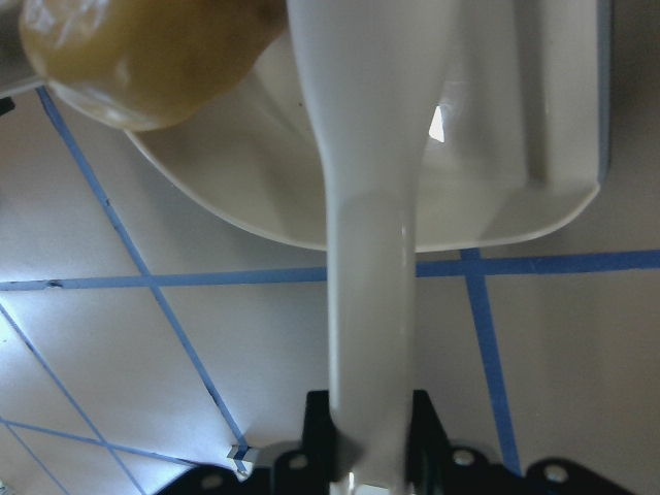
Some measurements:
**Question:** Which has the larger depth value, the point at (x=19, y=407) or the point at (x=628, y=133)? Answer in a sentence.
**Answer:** In terms of distance to the camera, between the point at (x=19, y=407) and the point at (x=628, y=133) the larger belongs to the point at (x=19, y=407).

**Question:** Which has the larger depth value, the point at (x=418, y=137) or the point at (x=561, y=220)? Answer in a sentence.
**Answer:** In terms of distance to the camera, between the point at (x=418, y=137) and the point at (x=561, y=220) the larger belongs to the point at (x=561, y=220).

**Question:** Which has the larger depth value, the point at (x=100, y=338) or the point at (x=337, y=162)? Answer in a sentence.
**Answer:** In terms of distance to the camera, between the point at (x=100, y=338) and the point at (x=337, y=162) the larger belongs to the point at (x=100, y=338).

